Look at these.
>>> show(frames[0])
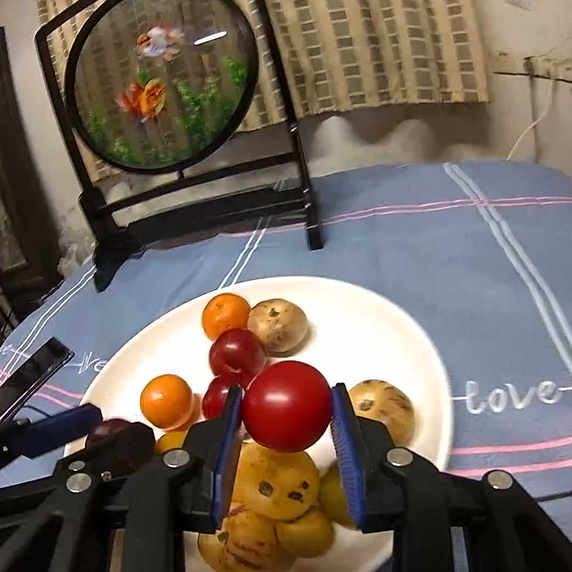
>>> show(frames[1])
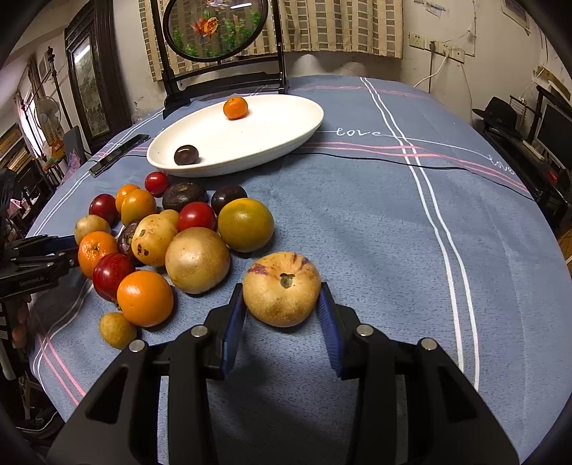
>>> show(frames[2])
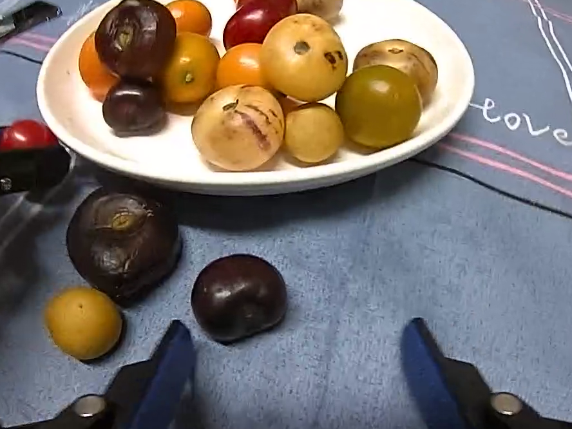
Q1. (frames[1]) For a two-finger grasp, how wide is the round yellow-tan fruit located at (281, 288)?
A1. about 3.9 centimeters

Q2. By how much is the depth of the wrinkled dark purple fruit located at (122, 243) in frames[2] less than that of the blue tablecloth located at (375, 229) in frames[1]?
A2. 2.8 centimeters

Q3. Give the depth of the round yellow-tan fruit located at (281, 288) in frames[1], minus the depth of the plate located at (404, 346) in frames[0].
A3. -10.3 centimeters

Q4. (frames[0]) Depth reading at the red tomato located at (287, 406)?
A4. about 10.3 centimeters

